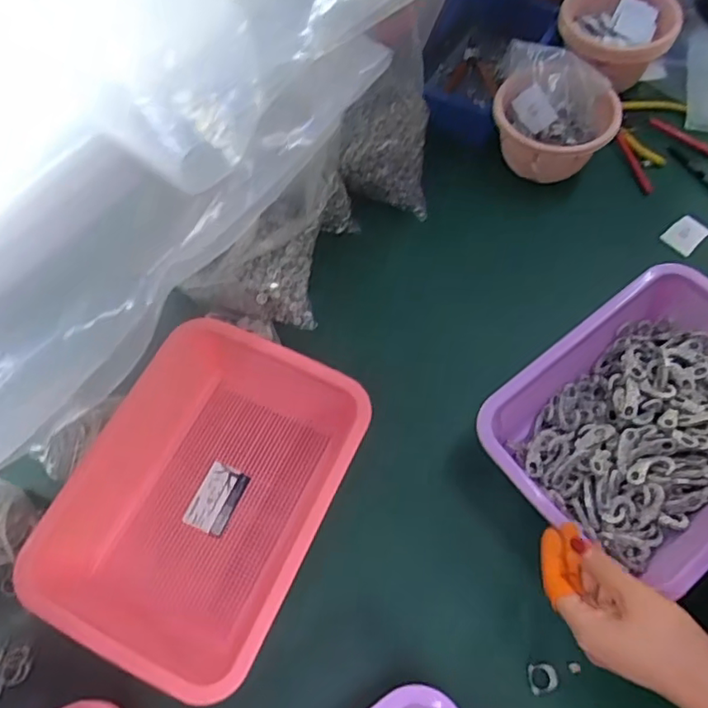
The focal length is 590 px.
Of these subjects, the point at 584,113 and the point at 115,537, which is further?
the point at 584,113

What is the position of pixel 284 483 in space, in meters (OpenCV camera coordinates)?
(-0.074, 0.137, 0.624)

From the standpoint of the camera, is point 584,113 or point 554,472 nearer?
point 554,472

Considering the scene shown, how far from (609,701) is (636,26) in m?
0.843

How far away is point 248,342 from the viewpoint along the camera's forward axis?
605 millimetres

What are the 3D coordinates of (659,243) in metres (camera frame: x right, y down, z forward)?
(0.395, -0.142, 0.760)

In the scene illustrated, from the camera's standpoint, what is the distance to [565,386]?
631 millimetres

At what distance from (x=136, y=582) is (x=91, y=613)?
45 mm

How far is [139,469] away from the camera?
24.11 inches

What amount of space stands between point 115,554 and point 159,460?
3.94 inches

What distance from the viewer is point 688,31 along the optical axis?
0.896 meters

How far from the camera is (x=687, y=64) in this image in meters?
0.882

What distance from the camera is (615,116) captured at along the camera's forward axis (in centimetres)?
74.1

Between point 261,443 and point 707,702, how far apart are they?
0.440 m

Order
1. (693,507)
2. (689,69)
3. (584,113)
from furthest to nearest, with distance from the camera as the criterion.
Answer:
(689,69) → (584,113) → (693,507)

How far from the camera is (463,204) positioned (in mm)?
799

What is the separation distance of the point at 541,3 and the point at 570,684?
0.906 meters

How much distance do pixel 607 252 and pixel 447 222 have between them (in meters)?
0.220

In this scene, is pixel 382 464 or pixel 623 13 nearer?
pixel 382 464

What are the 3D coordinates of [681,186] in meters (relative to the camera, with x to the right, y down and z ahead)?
(0.442, -0.226, 0.794)

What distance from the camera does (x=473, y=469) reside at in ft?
2.077

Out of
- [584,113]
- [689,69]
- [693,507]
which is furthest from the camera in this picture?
[689,69]

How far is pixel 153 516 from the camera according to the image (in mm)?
595
